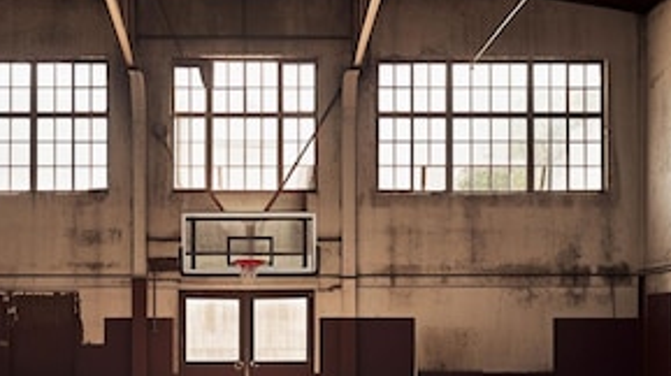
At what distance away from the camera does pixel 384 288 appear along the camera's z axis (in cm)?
2617

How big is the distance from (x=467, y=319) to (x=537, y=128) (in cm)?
434

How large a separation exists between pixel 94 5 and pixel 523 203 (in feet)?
33.1

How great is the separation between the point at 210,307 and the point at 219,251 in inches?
54.8

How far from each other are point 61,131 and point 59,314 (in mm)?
3924

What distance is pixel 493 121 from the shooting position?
1050 inches

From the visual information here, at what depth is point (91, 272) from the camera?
25.7m

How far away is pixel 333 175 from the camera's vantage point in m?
26.3

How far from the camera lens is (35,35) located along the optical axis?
26162 mm

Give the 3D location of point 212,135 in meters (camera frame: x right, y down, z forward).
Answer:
(-2.64, -1.12, 26.31)

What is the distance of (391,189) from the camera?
26.4 m

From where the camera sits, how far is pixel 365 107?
26505mm

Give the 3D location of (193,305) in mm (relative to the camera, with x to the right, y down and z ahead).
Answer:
(-3047, 2520, 26187)

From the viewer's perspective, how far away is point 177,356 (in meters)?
25.9

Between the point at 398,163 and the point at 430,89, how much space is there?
1.75m

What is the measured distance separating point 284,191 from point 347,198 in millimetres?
1349

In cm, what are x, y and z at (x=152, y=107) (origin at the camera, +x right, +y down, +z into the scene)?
(-393, -172, 2621)

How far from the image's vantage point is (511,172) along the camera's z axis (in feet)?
87.4
